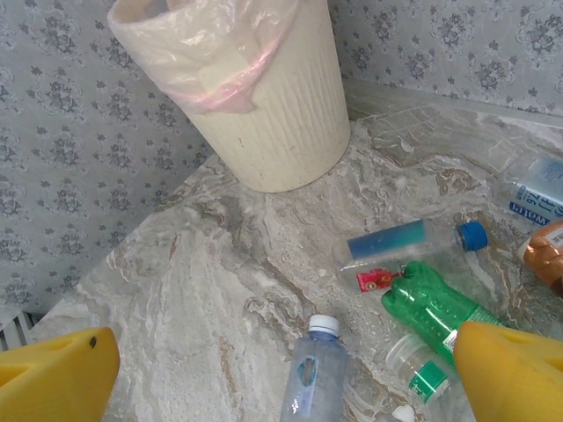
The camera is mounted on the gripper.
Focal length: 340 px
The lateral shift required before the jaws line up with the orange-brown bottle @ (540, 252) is 9.4 inches to the right.
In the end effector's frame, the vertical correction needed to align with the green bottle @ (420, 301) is 5.5 inches down.
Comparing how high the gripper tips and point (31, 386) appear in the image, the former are higher.
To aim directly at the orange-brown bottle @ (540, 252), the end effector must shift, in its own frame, down.
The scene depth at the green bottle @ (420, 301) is 12.6 inches.
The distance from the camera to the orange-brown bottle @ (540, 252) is 12.4 inches.
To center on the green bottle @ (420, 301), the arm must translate right.
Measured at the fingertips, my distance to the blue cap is 13.2 inches.
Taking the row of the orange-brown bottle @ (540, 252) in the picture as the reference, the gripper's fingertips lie below it.
